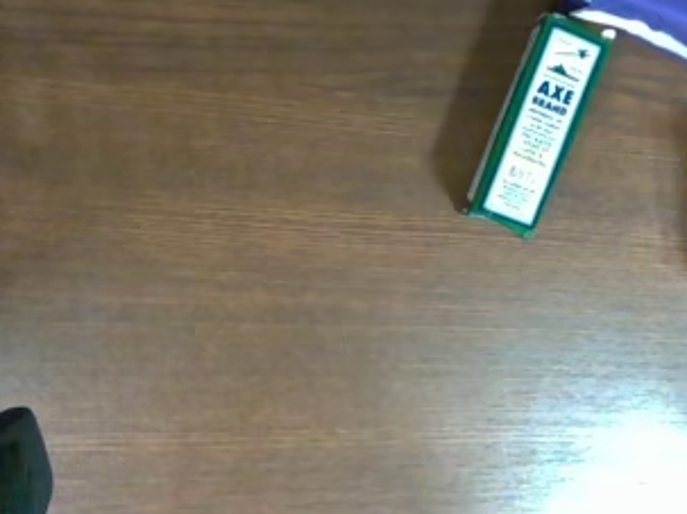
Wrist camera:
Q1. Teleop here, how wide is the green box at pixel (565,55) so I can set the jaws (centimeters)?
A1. Close to 3.3 centimeters.

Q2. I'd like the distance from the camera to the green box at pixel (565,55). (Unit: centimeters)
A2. About 31.7 centimeters from the camera.

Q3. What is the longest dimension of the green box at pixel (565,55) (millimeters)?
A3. Around 92 millimeters long.

